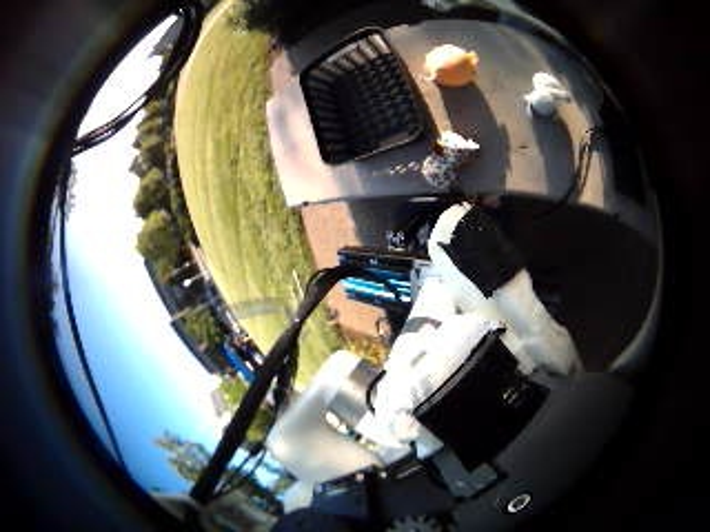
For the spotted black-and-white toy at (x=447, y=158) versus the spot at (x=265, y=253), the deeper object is the spot at (x=265, y=253).
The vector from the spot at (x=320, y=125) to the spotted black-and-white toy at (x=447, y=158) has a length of 37.7 centimeters.
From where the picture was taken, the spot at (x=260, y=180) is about 178.9 centimeters away.
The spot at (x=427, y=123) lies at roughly 36.3 centimeters from the camera.
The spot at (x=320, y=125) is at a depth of 42.2 centimeters.
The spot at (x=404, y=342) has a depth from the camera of 25.8 centimeters.
